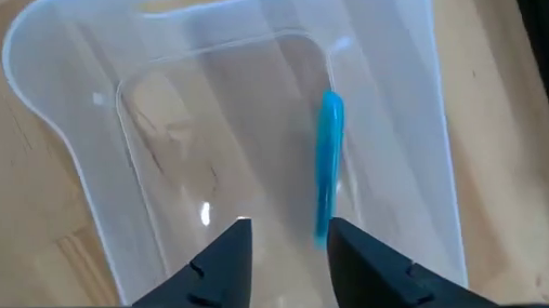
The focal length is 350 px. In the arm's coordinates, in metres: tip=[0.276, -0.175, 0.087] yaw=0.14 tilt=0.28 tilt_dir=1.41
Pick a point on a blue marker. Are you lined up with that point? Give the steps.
Blue marker: pixel (327, 166)
Spot straight below the gripper: (264, 189)
Error right in the image ~ 0.033 m
Error up in the image ~ 0.013 m
Image right, in the arm's axes = (cos(yaw), sin(yaw)) = (cos(0.14), sin(0.14)) = (0.990, 0.140)
Image up, in the arm's axes = (-sin(yaw), cos(yaw)) = (-0.140, 0.990)
Move = error right * image right + error up * image up = 0.033 * (0.990, 0.140) + 0.013 * (-0.140, 0.990) = (0.031, 0.017) m
Target = tip + move = (0.276, -0.175) + (0.031, 0.017) = (0.307, -0.158) m
Distance to move = sqrt(0.031**2 + 0.017**2) = 0.035 m
Lined up (within 0.02 m)? 0.035 >= 0.02, so no
